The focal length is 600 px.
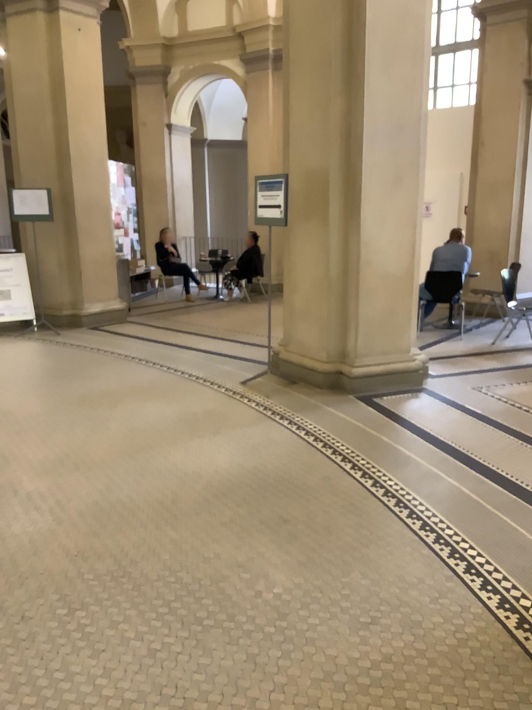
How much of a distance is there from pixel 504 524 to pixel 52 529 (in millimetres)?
2242

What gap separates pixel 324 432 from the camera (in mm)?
4203

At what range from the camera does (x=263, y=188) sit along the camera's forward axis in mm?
4902

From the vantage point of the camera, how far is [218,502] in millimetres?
3221

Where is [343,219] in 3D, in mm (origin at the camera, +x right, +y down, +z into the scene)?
(637, -1114, 4965)

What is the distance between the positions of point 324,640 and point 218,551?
720 mm

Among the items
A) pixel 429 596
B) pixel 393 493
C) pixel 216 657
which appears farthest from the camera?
pixel 393 493

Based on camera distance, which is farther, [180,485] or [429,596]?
[180,485]

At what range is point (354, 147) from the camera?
4.81 metres

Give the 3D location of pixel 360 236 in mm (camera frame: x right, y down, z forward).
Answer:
(756, -950, 4836)

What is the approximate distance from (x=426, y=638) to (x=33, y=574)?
166 cm

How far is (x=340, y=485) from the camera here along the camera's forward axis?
3412 mm

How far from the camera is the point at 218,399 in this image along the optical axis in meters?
4.89

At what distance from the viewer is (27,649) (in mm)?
2166

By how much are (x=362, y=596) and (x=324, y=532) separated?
51 centimetres

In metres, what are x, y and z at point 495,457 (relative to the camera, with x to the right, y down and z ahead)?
(1.44, 0.66, 3.75)

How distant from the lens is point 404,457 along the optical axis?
3764 millimetres

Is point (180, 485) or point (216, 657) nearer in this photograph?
point (216, 657)

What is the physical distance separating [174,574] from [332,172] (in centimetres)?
356

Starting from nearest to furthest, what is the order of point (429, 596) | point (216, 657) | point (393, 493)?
point (216, 657) → point (429, 596) → point (393, 493)

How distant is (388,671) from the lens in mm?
2043

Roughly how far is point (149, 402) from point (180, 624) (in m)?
2.69

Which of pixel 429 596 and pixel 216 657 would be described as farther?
pixel 429 596
